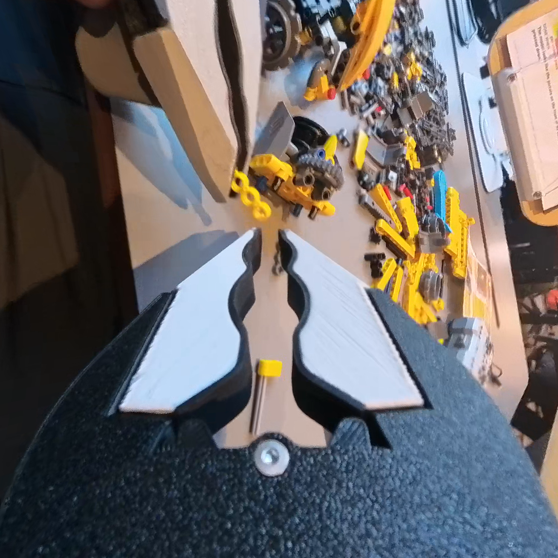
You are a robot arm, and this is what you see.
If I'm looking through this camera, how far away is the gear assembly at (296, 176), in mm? 166 mm.
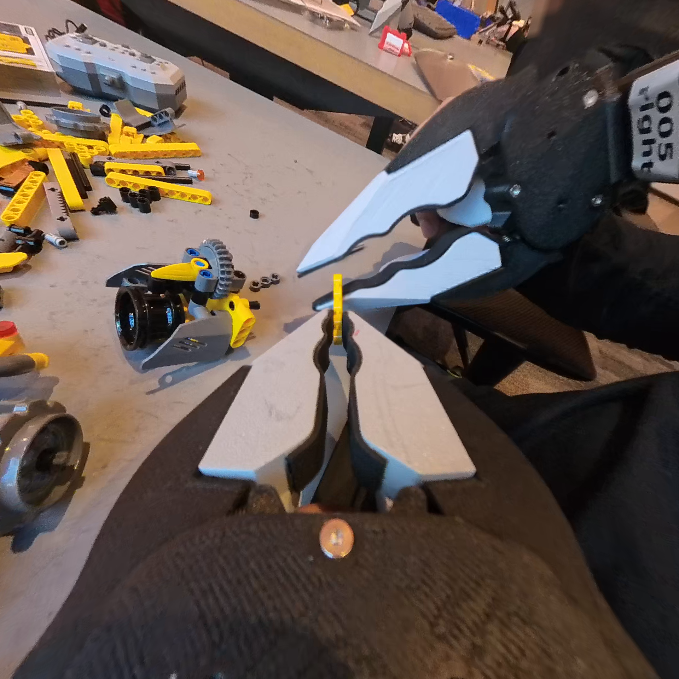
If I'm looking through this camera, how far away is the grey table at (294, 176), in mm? 300 mm.
